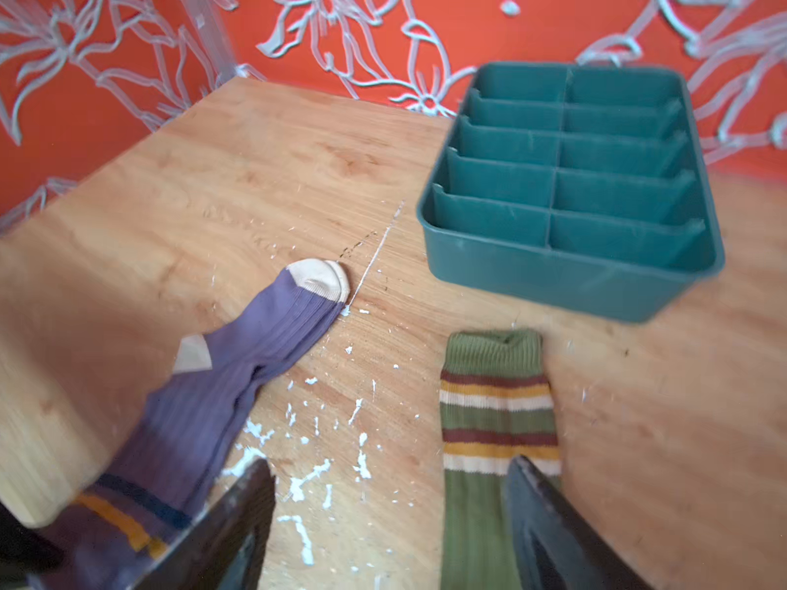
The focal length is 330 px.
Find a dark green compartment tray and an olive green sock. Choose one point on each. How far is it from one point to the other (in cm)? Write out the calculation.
Dark green compartment tray: pixel (542, 276), depth ≈ 29.3 cm
Olive green sock: pixel (492, 408), depth ≈ 26.7 cm
Offset across the image ≈ 11.4 cm
Depth offset = 29.3 - 26.7 = 2.6 cm
Distance = √(offset across the image² + depth offset²) = √(11.4² + 2.6²) = 11.7 cm
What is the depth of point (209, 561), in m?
0.062
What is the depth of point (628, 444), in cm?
25.5
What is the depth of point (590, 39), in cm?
40.6
